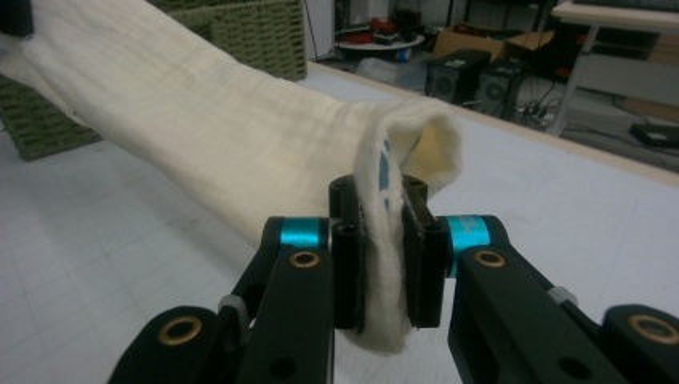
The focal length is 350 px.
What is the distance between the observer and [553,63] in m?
2.49

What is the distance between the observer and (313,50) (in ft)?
7.73

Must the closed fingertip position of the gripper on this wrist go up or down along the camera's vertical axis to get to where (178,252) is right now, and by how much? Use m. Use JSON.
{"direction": "down", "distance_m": 0.038}

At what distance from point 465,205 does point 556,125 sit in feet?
5.69

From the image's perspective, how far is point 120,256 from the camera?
0.25 meters

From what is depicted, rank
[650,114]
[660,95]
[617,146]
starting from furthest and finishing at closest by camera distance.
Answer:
1. [650,114]
2. [617,146]
3. [660,95]

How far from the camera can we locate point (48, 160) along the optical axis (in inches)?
14.19

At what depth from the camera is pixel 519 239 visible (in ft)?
0.88

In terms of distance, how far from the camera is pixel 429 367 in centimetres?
18.8

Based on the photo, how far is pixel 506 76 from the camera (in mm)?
1592

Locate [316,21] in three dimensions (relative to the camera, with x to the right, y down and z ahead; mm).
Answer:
(-153, -1135, 2317)

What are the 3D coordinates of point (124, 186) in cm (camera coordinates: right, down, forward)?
(-20.1, -0.5, 32.4)

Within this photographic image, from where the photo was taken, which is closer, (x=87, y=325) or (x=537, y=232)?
(x=87, y=325)

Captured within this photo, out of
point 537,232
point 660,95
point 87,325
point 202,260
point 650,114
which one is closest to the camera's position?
point 87,325

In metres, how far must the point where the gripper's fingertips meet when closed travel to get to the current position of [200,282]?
0.17

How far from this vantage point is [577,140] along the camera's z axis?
1.80m

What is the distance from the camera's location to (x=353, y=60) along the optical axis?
9.878 ft

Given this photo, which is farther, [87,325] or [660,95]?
[660,95]

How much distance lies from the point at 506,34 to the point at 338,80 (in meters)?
2.52

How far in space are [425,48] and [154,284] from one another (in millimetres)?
3454

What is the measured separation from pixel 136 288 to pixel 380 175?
21.2 centimetres

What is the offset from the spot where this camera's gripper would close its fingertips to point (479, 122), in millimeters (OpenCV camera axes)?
(171, -95, 331)

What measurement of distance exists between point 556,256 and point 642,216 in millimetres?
107

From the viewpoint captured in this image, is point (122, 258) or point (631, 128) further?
point (631, 128)

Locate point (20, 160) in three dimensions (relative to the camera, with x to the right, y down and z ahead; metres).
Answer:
(-0.333, -0.032, 0.360)

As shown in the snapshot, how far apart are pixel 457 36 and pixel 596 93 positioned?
3.350ft

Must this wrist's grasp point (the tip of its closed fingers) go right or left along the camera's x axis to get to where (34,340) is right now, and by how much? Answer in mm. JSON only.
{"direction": "left", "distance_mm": 185}
